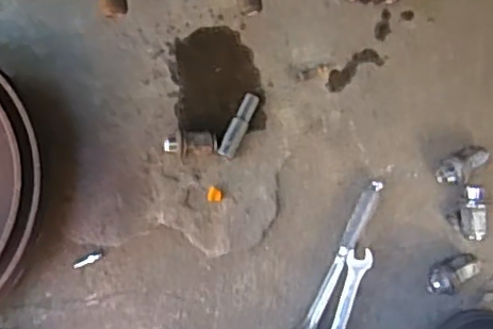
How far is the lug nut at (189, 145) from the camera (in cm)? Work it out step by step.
Opposite edges: (161, 142), (217, 146)
True size: about 5.0 cm
Size in the image = sqrt((217 - 161)^2 + (146 - 142)^2) = 56 px
Focal length: about 640 px
Distance = focal length * true size / size in the image = 640 * 5.0 / 56 = 57.1 cm
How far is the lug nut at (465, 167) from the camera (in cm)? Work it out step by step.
Opposite edges: (439, 183), (478, 145)
True size: about 4.8 cm
Size in the image = sqrt((478 - 439)^2 + (183 - 145)^2) = 54 px
Distance = focal length * true size / size in the image = 640 * 4.8 / 54 = 56.9 cm
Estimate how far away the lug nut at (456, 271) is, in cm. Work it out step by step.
Opposite edges: (429, 290), (473, 255)
True size: about 4.8 cm
Size in the image = sqrt((473 - 429)^2 + (290 - 255)^2) = 56 px
Distance = focal length * true size / size in the image = 640 * 4.8 / 56 = 54.9 cm
